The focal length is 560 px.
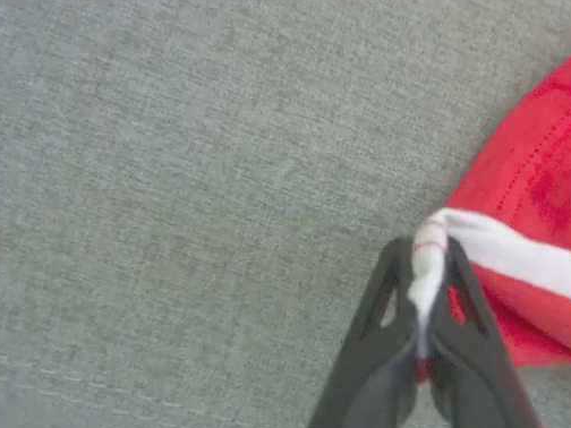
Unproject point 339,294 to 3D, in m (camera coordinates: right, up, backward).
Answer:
(0.014, -0.022, -0.149)

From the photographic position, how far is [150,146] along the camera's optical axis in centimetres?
14.7

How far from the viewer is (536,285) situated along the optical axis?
0.421ft

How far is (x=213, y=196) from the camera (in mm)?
148

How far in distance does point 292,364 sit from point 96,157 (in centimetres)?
7.1

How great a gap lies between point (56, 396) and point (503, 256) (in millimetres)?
114

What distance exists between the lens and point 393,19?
5.98 inches

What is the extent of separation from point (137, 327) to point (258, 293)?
3.0 centimetres

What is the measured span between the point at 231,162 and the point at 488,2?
87mm

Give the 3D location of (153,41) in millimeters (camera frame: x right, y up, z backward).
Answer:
(-32, 43, -148)

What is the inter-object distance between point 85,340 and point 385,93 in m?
0.099

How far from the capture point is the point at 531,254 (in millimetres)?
127

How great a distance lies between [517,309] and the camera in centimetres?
13.2

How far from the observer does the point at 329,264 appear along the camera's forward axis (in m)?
0.149

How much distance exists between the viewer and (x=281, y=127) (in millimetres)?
149

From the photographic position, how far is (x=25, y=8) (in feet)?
0.481

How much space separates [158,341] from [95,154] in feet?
0.159

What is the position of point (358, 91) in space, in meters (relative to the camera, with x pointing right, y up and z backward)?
(0.020, 0.033, -0.150)
